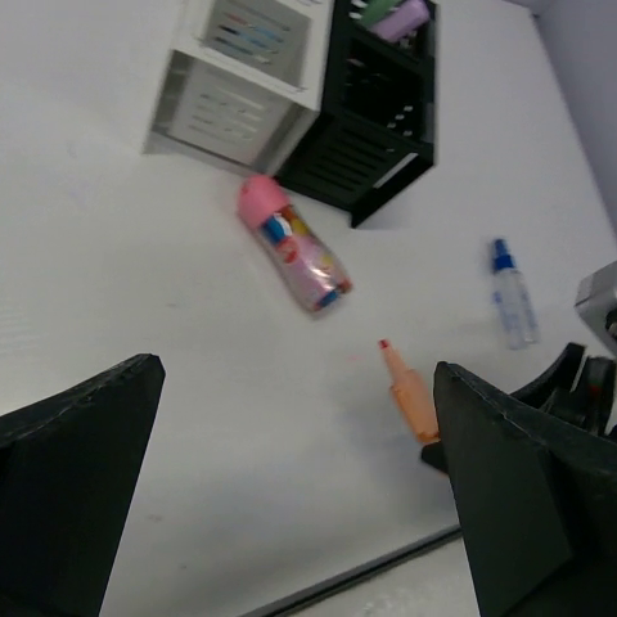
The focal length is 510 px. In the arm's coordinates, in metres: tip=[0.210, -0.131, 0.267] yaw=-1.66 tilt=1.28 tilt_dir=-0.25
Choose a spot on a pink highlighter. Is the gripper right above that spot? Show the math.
Pink highlighter: at (410, 18)
Spot straight below the gripper: (141, 445)
Gap right in the image ≈ 0.160 m
Gap up in the image ≈ 0.367 m
Image right, in the arm's axes = (cos(yaw), sin(yaw)) = (cos(-1.66), sin(-1.66)) = (-0.089, -0.996)
Image up, in the arm's axes = (-sin(yaw), cos(yaw)) = (0.996, -0.089)
Move = gap right × image right + gap up × image up = 0.160 × (-0.089, -0.996) + 0.367 × (0.996, -0.089) = (0.351, -0.192) m
New position = tip + move = (0.210, -0.131) + (0.351, -0.192) = (0.561, -0.323) m
Distance to move = √(0.351² + (-0.192)²) = 0.400 m
Lined up (within 0.02 m)? 0.400 ≥ 0.02, so no
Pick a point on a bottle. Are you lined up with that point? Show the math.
Bottle: at (312, 273)
Spot straight below the gripper: (141, 445)
Gap right in the image ≈ 0.115 m
Gap up in the image ≈ 0.147 m
Image right, in the arm's axes = (cos(yaw), sin(yaw)) = (cos(-1.66), sin(-1.66)) = (-0.089, -0.996)
Image up, in the arm's axes = (-sin(yaw), cos(yaw)) = (0.996, -0.089)
Move = gap right × image right + gap up × image up = 0.115 × (-0.089, -0.996) + 0.147 × (0.996, -0.089) = (0.136, -0.128) m
New position = tip + move = (0.210, -0.131) + (0.136, -0.128) = (0.346, -0.259) m
Distance to move = √(0.136² + (-0.128)²) = 0.187 m
Lined up (within 0.02 m)? 0.187 ≥ 0.02, so no
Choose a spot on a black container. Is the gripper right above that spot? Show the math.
Black container: at (368, 147)
Spot straight below the gripper: (141, 445)
Gap right in the image ≈ 0.129 m
Gap up in the image ≈ 0.233 m
Image right, in the arm's axes = (cos(yaw), sin(yaw)) = (cos(-1.66), sin(-1.66)) = (-0.089, -0.996)
Image up, in the arm's axes = (-sin(yaw), cos(yaw)) = (0.996, -0.089)
Move = gap right × image right + gap up × image up = 0.129 × (-0.089, -0.996) + 0.233 × (0.996, -0.089) = (0.221, -0.149) m
New position = tip + move = (0.210, -0.131) + (0.221, -0.149) = (0.431, -0.280) m
Distance to move = √(0.221² + (-0.149)²) = 0.267 m
Lined up (within 0.02 m)? 0.267 ≥ 0.02, so no
